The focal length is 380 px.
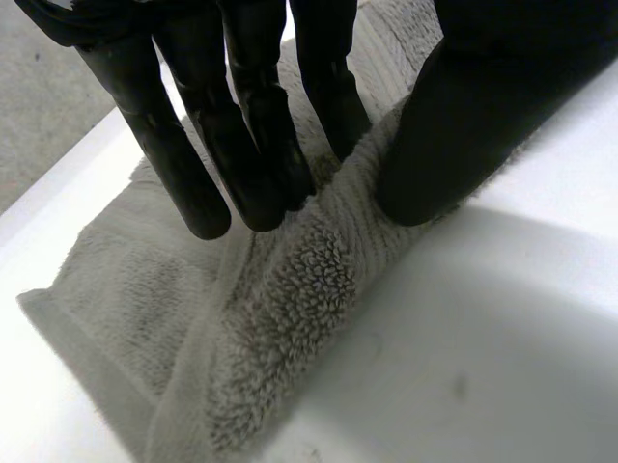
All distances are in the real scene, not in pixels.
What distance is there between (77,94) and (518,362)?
0.61 m

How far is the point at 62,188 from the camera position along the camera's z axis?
0.40 m

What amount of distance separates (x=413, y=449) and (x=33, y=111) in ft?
1.97

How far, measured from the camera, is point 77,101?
0.52 metres

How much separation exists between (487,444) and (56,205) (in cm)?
41.5

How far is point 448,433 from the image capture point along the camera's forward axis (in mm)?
84

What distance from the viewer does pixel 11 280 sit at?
295mm

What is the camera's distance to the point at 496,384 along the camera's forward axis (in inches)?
3.36

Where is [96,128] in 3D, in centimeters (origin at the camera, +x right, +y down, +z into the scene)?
(-29.8, -14.8, 52.5)

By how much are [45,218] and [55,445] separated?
277mm

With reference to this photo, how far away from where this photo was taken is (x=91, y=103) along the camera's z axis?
1.736 ft

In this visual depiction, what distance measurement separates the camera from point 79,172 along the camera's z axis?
1.333 ft

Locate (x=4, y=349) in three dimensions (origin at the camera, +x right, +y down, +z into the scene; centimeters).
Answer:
(-17.9, 6.7, 22.0)

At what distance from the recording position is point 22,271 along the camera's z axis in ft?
0.97

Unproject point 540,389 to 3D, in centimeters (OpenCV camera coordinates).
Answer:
(4.9, 3.3, 8.1)

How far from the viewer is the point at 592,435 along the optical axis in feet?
0.24

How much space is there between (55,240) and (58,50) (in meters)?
0.33

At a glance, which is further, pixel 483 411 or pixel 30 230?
pixel 30 230
